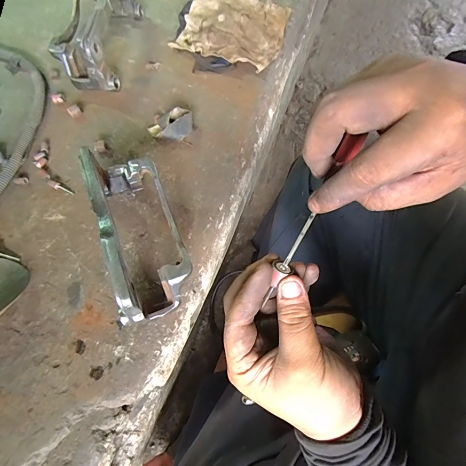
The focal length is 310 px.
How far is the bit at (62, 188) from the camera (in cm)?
38.7
